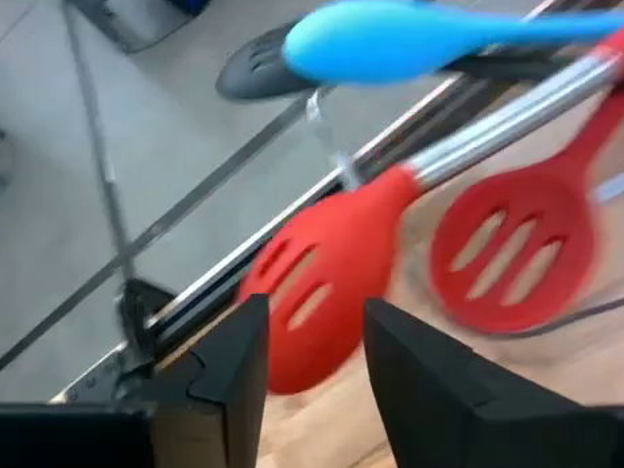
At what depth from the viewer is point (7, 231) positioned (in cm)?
222.3

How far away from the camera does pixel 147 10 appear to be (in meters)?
2.395

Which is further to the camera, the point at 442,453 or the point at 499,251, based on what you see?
the point at 499,251

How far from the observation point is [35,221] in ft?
6.983

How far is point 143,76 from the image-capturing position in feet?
7.250

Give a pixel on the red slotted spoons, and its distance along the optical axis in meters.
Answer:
(367, 250), 0.169 meters

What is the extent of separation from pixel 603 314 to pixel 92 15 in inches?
106.50

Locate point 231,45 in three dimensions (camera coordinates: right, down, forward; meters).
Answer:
(-0.372, -0.859, 1.964)

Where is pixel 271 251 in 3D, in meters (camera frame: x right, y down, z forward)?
(-0.018, 0.008, 0.194)

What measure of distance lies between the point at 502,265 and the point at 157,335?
0.254 m

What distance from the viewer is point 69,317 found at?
1.696 meters

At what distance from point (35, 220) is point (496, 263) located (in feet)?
8.095

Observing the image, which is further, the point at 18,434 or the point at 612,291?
the point at 612,291

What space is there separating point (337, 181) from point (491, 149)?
0.146 m

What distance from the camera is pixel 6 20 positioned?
336.7cm

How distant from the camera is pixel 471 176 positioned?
0.288m

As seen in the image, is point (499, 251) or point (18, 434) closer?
point (18, 434)

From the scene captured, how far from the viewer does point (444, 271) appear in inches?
6.88
